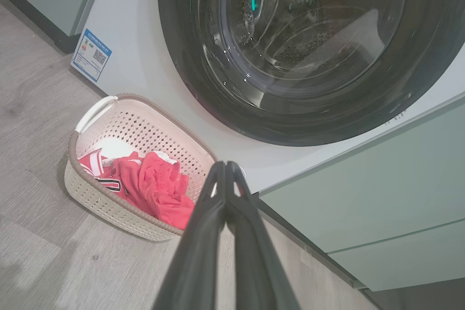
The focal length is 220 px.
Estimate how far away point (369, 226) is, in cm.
73.6
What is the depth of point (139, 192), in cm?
44.9
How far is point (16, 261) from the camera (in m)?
0.34
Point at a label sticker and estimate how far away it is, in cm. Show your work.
Location: (93, 53)
Edges: (78, 48), (106, 62)
Span in pixels = sqrt((106 - 78)^2 + (62 - 48)^2) = 31 px
Actual span ≈ 7.6 cm
Depth = focal length * actual span / span in pixels = 220 * 7.6 / 31 = 53.9 cm
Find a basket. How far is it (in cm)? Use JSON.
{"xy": [125, 117], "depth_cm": 51.8}
